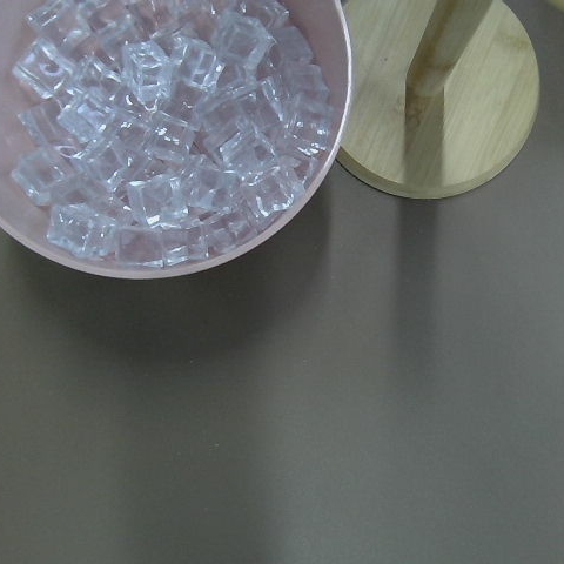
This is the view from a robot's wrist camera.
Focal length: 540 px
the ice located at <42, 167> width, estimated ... 27 mm
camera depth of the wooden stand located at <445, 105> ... 352 mm
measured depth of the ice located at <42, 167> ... 289 mm
